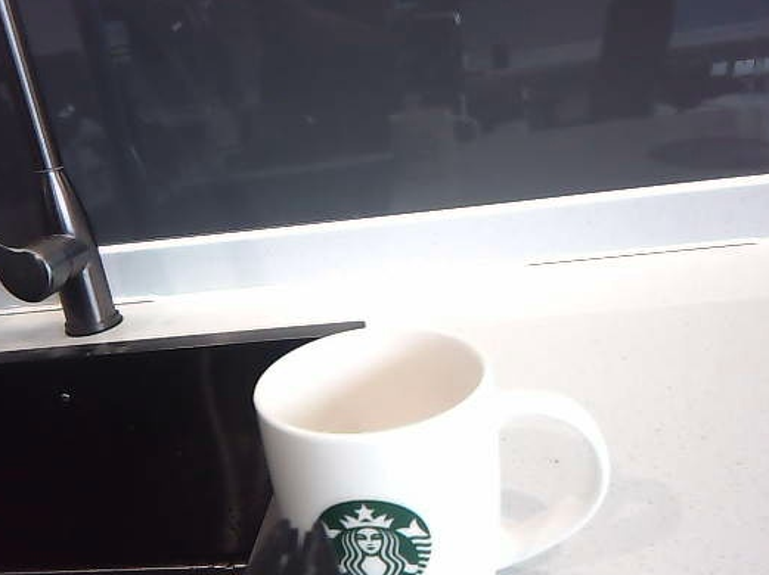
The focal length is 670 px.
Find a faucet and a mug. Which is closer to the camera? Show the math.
Faucet: at (61, 263), depth: about 53.7 cm
Mug: at (356, 394), depth: about 27.6 cm
Depths: 27.6 < 53.7
Closer to the camera: mug
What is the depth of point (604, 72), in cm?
57.7
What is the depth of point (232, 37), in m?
0.59
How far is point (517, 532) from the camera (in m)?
0.26
